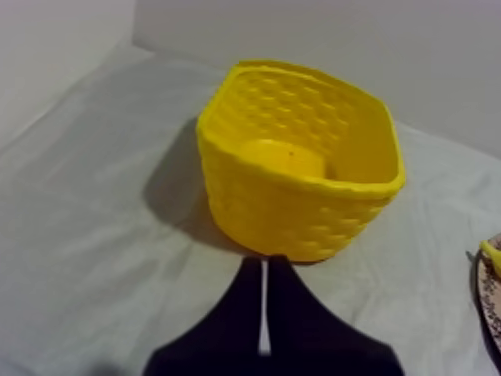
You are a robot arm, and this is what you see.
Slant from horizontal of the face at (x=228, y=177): 80 degrees
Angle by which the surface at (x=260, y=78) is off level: 86 degrees
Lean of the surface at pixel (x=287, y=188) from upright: 4 degrees
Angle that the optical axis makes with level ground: 39 degrees
